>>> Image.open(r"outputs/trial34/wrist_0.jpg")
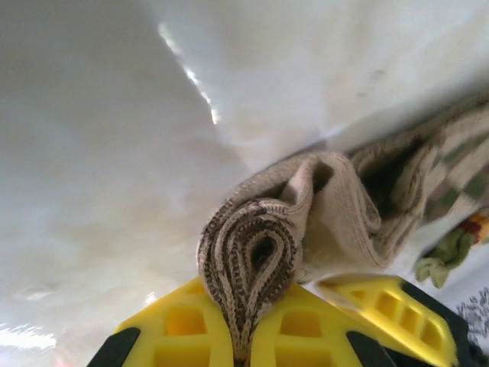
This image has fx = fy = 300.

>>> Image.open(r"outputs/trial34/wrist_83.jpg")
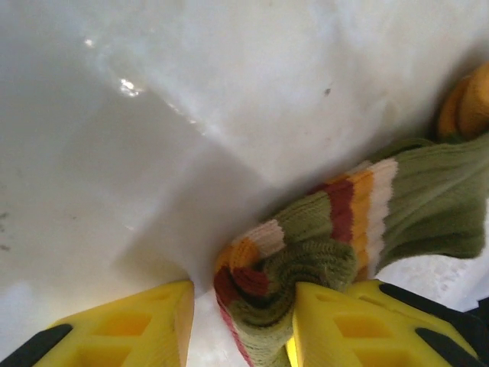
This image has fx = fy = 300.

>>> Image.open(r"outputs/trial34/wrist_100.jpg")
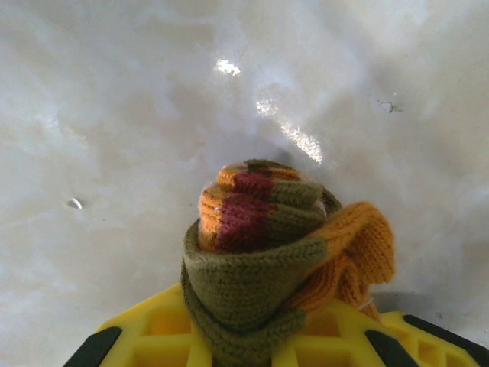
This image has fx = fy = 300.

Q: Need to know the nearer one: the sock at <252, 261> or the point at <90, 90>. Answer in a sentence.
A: In the comparison between the sock at <252, 261> and the point at <90, 90>, the closer to the camera is the sock at <252, 261>.
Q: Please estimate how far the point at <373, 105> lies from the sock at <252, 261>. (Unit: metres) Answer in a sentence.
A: The estimated distance from the sock at <252, 261> to the point at <373, 105> is 0.075 metres.
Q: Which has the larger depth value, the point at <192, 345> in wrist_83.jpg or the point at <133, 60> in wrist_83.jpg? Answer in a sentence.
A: Between the point at <192, 345> in wrist_83.jpg and the point at <133, 60> in wrist_83.jpg, the one lying at greater depth is the point at <192, 345> in wrist_83.jpg.
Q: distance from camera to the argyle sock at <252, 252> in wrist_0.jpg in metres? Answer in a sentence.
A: From the lens, the argyle sock at <252, 252> in wrist_0.jpg is about 0.081 metres away.
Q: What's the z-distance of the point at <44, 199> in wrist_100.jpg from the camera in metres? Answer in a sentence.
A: From the look of it, the point at <44, 199> in wrist_100.jpg is 0.091 metres from the camera.
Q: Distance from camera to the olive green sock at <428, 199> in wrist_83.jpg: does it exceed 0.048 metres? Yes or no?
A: yes
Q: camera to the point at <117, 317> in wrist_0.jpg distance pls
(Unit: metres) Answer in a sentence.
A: In camera coordinates, the point at <117, 317> in wrist_0.jpg has a depth of 0.108 metres.
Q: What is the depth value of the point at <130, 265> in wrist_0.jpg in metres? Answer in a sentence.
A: The depth of the point at <130, 265> in wrist_0.jpg is 0.090 metres.
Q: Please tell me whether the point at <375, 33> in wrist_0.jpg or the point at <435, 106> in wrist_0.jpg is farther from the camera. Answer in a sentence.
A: Comparing the point at <375, 33> in wrist_0.jpg with the point at <435, 106> in wrist_0.jpg, the object at greater depth is the point at <435, 106> in wrist_0.jpg.
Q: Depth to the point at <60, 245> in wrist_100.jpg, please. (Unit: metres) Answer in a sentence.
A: The point at <60, 245> in wrist_100.jpg sits 0.099 metres from the camera.
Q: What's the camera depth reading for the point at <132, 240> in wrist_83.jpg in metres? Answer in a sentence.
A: From the lens, the point at <132, 240> in wrist_83.jpg is about 0.072 metres away.
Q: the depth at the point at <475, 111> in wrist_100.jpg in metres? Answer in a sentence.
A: From the lens, the point at <475, 111> in wrist_100.jpg is about 0.109 metres away.
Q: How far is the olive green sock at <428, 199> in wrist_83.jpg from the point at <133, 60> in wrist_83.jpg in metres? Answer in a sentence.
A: The direct distance between the olive green sock at <428, 199> in wrist_83.jpg and the point at <133, 60> in wrist_83.jpg works out to 0.117 metres.
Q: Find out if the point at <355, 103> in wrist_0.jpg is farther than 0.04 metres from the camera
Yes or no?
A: yes
